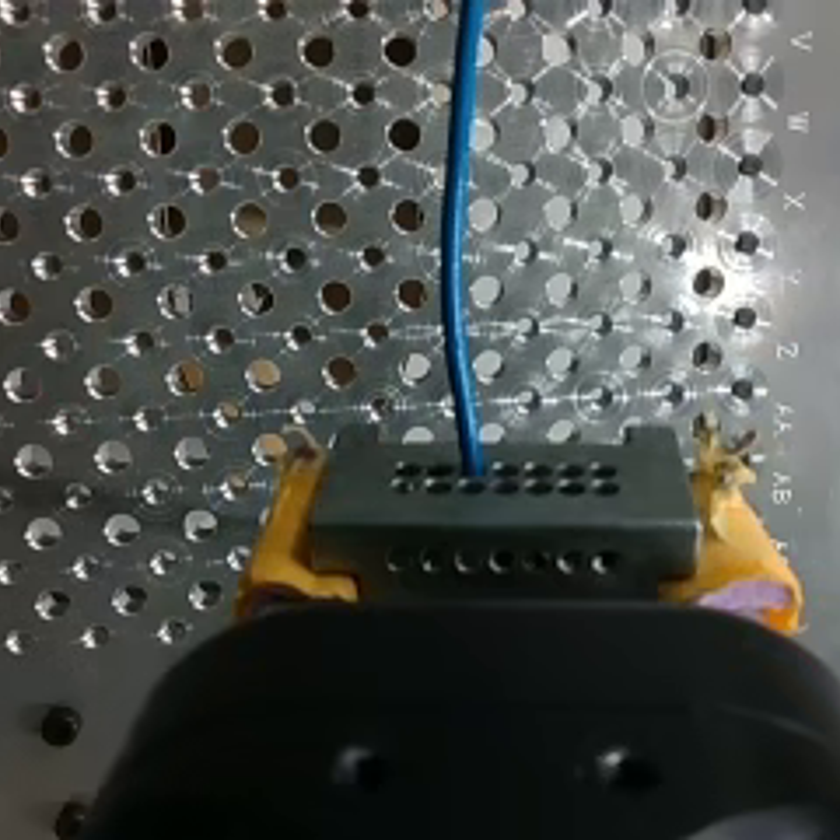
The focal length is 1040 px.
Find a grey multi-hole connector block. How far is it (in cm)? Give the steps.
Position in the image: (572, 526)
Endpoints: (313, 514), (694, 514)
Size in pixels = 694 - 313 = 381 px
Real size ≈ 4.2 cm
Depth = focal length × real size / size in pixels = 1040 × 4.2 / 381 = 11.5 cm
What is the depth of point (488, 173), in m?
0.27
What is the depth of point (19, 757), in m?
0.29
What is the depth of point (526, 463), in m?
0.12
